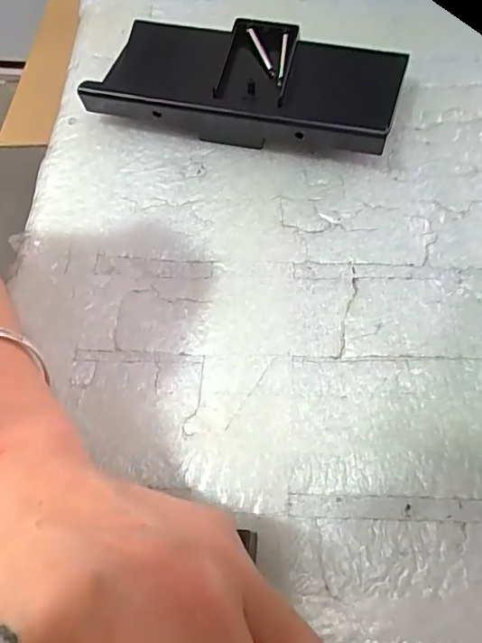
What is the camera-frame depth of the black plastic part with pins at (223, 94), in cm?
28.9
